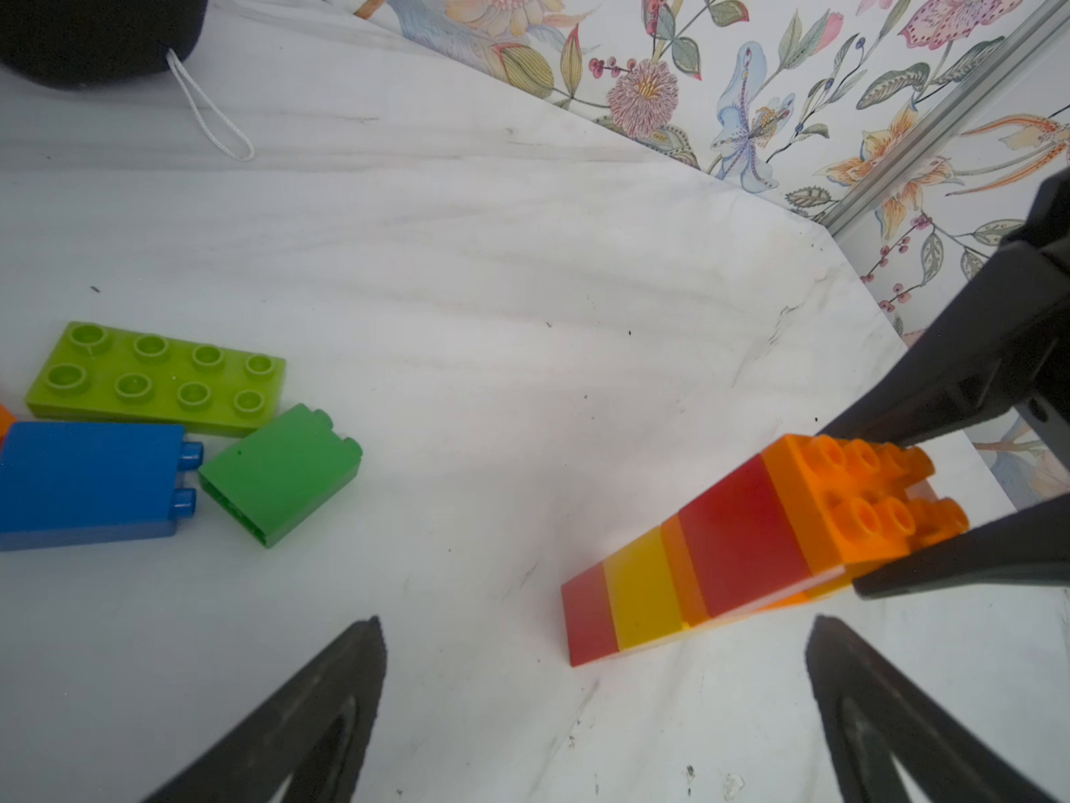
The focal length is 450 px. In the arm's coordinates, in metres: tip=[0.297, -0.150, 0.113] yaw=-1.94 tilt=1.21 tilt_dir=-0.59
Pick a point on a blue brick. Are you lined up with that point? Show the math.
Blue brick: at (79, 482)
Going straight down, the gripper lands at: (455, 703)
Error right in the picture ≈ -0.125 m
Error up in the picture ≈ 0.042 m
Picture right, in the arm's axes = (cos(yaw), sin(yaw)) = (cos(-1.94), sin(-1.94)) = (-0.361, -0.933)
Picture up, in the arm's axes = (-sin(yaw), cos(yaw)) = (0.933, -0.361)
Move = error right · picture right + error up · picture up = -0.125 · (-0.361, -0.933) + 0.042 · (0.933, -0.361) = (0.084, 0.101) m
New position = tip + move = (0.297, -0.150) + (0.084, 0.101) = (0.381, -0.049) m
Length of the move = √(0.084² + 0.101²) = 0.131 m
Lined up (within 0.02 m)? 0.131 ≥ 0.02, so no
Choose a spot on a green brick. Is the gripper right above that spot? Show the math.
Green brick: at (279, 472)
Going straight down, the gripper lands at: (455, 703)
Error right in the picture ≈ -0.081 m
Error up in the picture ≈ 0.059 m
Picture right, in the arm's axes = (cos(yaw), sin(yaw)) = (cos(-1.94), sin(-1.94)) = (-0.361, -0.933)
Picture up, in the arm's axes = (-sin(yaw), cos(yaw)) = (0.933, -0.361)
Move = error right · picture right + error up · picture up = -0.081 · (-0.361, -0.933) + 0.059 · (0.933, -0.361) = (0.084, 0.054) m
New position = tip + move = (0.297, -0.150) + (0.084, 0.054) = (0.381, -0.096) m
Length of the move = √(0.084² + 0.054²) = 0.100 m
Lined up (within 0.02 m)? 0.100 ≥ 0.02, so no
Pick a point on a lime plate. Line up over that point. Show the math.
Lime plate: at (157, 377)
Going straight down, the gripper lands at: (455, 703)
Error right in the picture ≈ -0.127 m
Error up in the picture ≈ 0.083 m
Picture right, in the arm's axes = (cos(yaw), sin(yaw)) = (cos(-1.94), sin(-1.94)) = (-0.361, -0.933)
Picture up, in the arm's axes = (-sin(yaw), cos(yaw)) = (0.933, -0.361)
Move = error right · picture right + error up · picture up = -0.127 · (-0.361, -0.933) + 0.083 · (0.933, -0.361) = (0.123, 0.089) m
New position = tip + move = (0.297, -0.150) + (0.123, 0.089) = (0.420, -0.061) m
Length of the move = √(0.123² + 0.089²) = 0.152 m
Lined up before the move (within 0.02 m)? 0.152 ≥ 0.02, so no
